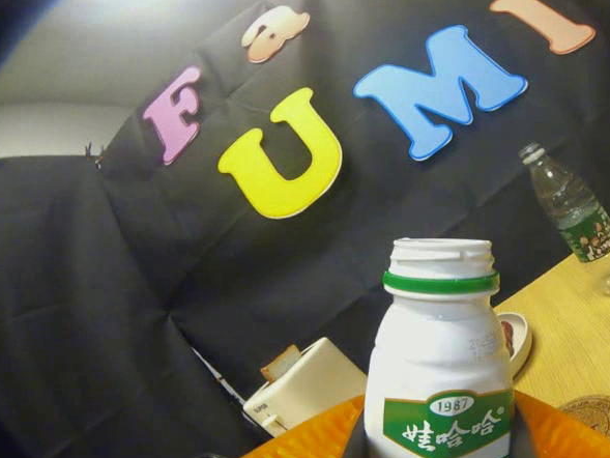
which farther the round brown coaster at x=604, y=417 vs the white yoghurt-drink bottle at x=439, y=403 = round brown coaster
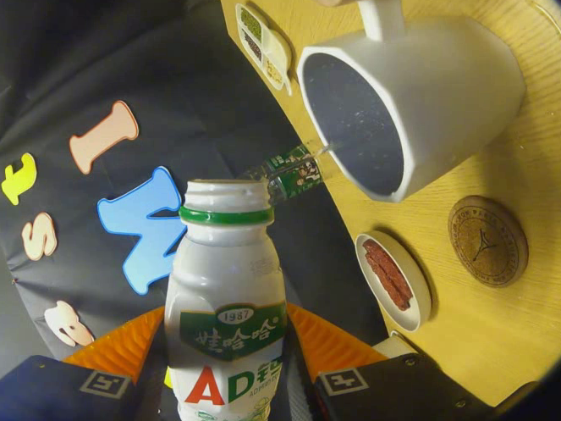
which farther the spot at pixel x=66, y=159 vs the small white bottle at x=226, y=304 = spot at pixel x=66, y=159
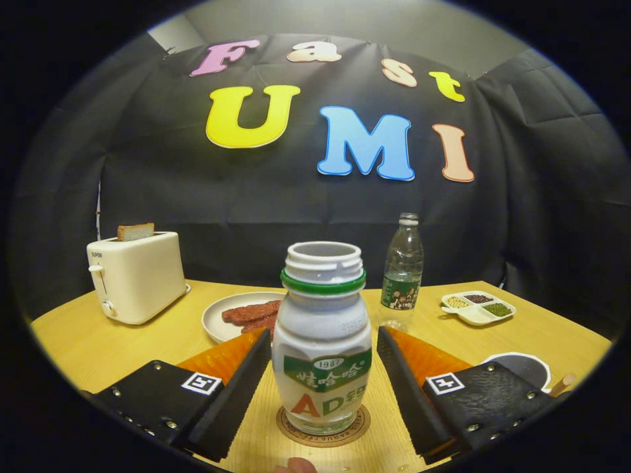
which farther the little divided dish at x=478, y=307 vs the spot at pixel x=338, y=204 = spot at pixel x=338, y=204
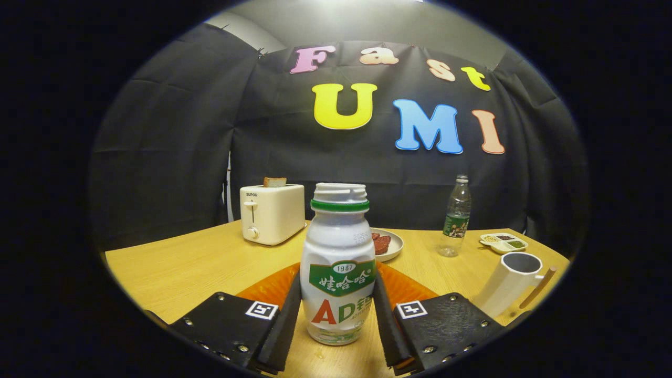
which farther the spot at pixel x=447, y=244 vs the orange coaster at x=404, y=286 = spot at pixel x=447, y=244
